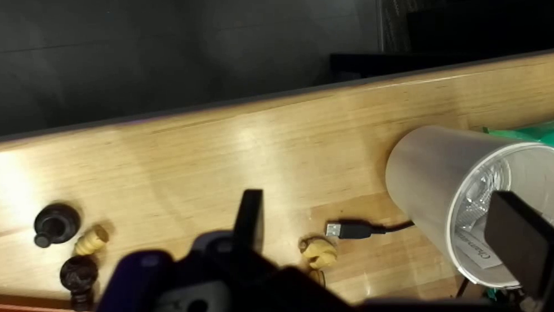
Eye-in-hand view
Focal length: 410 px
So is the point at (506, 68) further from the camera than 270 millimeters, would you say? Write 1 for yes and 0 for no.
1
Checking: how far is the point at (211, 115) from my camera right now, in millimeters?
326 millimeters
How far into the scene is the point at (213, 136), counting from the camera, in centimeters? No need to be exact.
33 centimeters
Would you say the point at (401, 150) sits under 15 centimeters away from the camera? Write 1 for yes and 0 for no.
0
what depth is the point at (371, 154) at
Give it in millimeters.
355 millimeters
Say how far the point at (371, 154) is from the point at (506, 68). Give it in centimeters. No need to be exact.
15 centimeters
